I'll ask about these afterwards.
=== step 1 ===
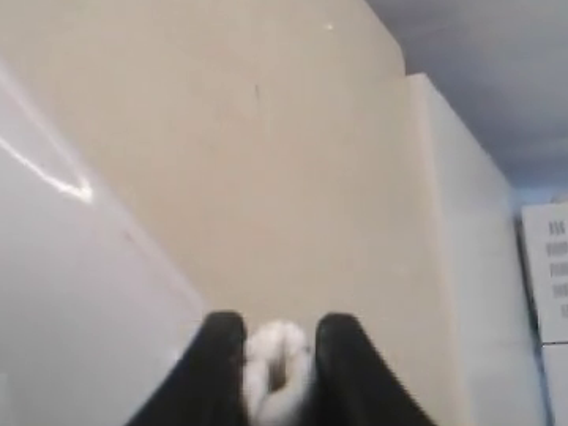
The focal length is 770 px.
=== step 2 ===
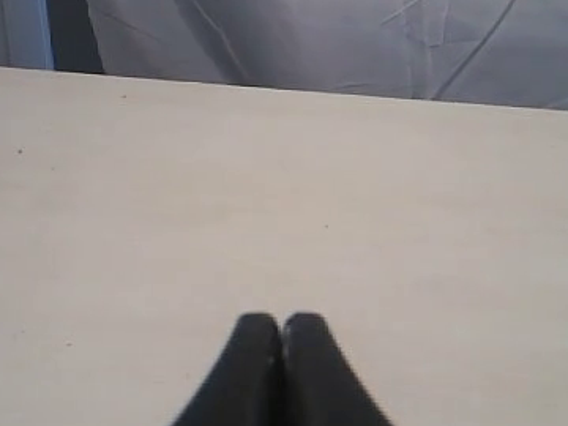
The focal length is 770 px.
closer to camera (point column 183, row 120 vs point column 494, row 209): point column 494, row 209
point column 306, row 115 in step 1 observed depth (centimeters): 53
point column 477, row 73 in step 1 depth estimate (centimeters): 118
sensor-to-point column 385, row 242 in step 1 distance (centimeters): 66
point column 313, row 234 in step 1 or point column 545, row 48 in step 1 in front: point column 313, row 234 in step 1
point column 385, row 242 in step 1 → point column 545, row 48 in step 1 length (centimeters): 58
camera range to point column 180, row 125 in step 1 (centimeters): 35
